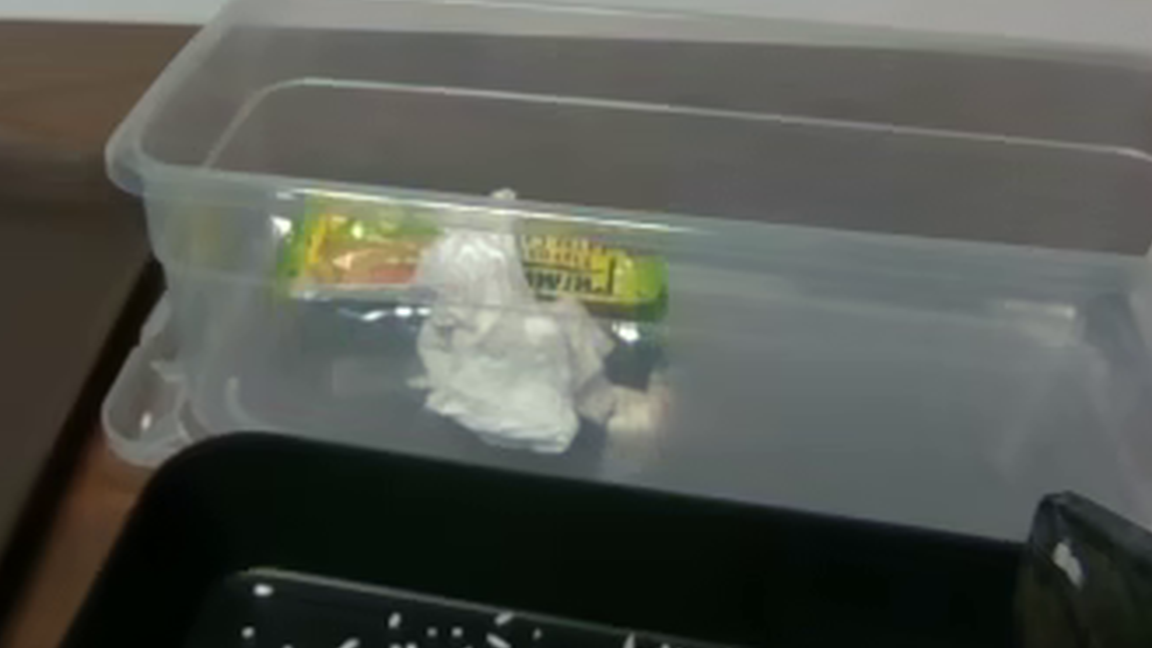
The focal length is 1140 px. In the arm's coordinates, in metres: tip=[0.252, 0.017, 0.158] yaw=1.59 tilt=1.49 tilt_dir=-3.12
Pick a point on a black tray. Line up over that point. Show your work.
Black tray: pixel (369, 537)
Where the gripper would land: below the image
Error right in the image ≈ -0.018 m
Error up in the image ≈ 0.142 m
Image right, in the arm's axes = (cos(yaw), sin(yaw)) = (cos(1.59), sin(1.59)) = (-0.019, 1.000)
Image up, in the arm's axes = (-sin(yaw), cos(yaw)) = (-1.000, -0.019)
Move = error right × image right + error up × image up = -0.018 × (-0.019, 1.000) + 0.142 × (-1.000, -0.019) = (-0.142, -0.021) m
Goal = tip + move = (0.252, 0.017) + (-0.142, -0.021) = (0.110, -0.004) m
Length of the move = √((-0.142)² + (-0.021)²) = 0.144 m
Lined up to begin with (within 0.02 m)? 0.144 ≥ 0.02, so no
